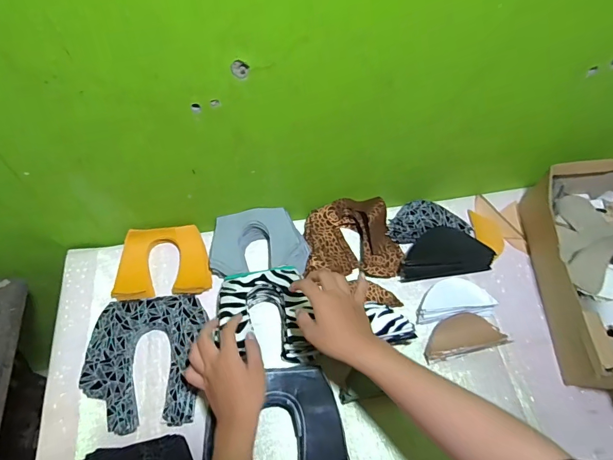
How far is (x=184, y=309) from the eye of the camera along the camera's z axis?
2.084ft

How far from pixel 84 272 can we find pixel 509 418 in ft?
2.13

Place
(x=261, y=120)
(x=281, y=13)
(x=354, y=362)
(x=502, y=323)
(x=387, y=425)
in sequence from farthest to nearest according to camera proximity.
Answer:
(x=502, y=323) → (x=387, y=425) → (x=261, y=120) → (x=354, y=362) → (x=281, y=13)

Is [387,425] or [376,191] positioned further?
[376,191]

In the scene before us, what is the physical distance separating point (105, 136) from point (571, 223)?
0.72 m

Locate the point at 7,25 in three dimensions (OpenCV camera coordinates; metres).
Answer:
(-0.288, -0.197, 0.373)

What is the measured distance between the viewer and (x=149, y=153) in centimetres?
55.7

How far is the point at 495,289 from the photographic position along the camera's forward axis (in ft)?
2.26

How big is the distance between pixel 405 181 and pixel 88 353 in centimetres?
58.0

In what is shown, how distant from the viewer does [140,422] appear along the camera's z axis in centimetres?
57.4

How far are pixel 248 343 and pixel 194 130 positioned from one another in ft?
0.95

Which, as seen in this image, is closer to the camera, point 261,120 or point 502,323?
point 261,120

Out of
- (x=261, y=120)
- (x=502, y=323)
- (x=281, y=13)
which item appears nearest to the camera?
(x=281, y=13)

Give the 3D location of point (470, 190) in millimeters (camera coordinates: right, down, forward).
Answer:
(298, -74, 778)

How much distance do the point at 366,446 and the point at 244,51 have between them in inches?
20.88

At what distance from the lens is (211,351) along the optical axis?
20.02 inches

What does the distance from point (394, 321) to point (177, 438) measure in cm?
34.2

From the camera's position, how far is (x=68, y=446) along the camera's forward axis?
55.4 centimetres

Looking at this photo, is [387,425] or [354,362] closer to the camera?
[354,362]

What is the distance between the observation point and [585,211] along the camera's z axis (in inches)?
27.63

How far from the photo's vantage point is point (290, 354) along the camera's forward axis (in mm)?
612

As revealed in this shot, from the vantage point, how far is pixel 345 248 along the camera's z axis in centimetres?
70.6

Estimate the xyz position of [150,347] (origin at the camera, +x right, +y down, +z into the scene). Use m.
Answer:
(-0.251, 0.187, 0.639)
